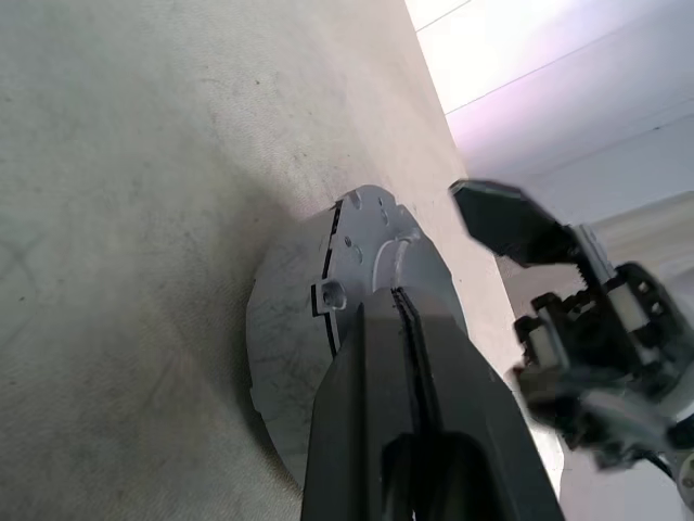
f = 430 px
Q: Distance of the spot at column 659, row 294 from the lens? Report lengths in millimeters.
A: 163
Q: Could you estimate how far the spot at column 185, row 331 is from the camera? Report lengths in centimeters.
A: 10.5
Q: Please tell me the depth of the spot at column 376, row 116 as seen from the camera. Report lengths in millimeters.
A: 309
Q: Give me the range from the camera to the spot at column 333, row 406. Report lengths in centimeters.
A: 6.3
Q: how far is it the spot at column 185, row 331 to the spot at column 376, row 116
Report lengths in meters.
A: 0.247
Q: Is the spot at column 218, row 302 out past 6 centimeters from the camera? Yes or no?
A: yes
